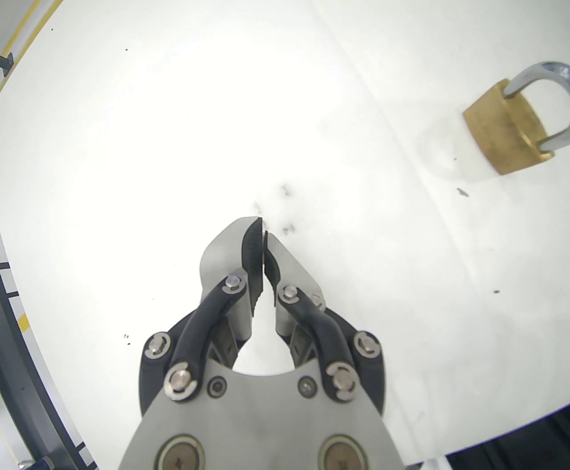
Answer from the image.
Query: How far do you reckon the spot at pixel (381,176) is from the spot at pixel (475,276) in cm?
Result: Roughly 8 centimetres.
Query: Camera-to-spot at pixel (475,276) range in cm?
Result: Roughly 12 centimetres.
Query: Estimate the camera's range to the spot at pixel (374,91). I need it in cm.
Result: Roughly 13 centimetres.
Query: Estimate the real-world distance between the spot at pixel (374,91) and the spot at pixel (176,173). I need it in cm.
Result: Roughly 16 centimetres.
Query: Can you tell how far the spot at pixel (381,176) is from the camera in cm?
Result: Roughly 13 centimetres.
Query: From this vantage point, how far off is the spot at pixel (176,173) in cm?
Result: Roughly 17 centimetres.
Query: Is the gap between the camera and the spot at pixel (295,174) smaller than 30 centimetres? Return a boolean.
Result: True
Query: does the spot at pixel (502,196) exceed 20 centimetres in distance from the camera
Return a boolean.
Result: False
